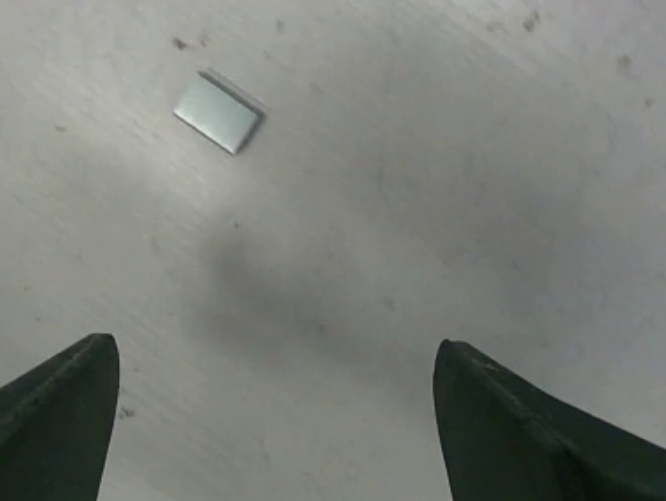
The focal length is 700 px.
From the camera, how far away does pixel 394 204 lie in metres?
0.18

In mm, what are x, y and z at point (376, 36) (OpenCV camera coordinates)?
(10, -52, 172)

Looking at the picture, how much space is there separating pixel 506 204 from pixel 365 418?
0.07m

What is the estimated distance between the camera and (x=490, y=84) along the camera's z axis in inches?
6.79

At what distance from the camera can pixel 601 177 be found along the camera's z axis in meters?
0.18

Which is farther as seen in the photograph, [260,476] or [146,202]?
[260,476]

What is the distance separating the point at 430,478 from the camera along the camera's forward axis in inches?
8.00

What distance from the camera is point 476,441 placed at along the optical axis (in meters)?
0.12

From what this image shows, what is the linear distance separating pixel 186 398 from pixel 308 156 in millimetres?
80

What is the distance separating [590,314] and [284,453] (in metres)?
0.09

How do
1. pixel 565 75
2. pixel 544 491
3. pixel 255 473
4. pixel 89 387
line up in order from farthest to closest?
pixel 255 473 → pixel 565 75 → pixel 89 387 → pixel 544 491

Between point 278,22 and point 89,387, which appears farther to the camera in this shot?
point 278,22

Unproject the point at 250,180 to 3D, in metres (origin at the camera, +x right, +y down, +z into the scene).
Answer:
(-0.022, -0.018, 0.184)

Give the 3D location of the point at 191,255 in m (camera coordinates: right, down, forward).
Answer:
(-0.039, 0.001, 0.191)

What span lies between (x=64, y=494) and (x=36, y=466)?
0.02 m

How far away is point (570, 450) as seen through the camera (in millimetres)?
87

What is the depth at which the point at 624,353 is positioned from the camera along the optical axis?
0.618 feet

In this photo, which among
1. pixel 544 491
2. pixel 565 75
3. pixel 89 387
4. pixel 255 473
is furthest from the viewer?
pixel 255 473

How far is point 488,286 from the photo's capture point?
18.6 cm

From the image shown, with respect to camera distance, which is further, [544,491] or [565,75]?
[565,75]

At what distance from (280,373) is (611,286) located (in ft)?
0.30

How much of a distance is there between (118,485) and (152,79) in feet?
0.41

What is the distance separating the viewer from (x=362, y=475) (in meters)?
0.20
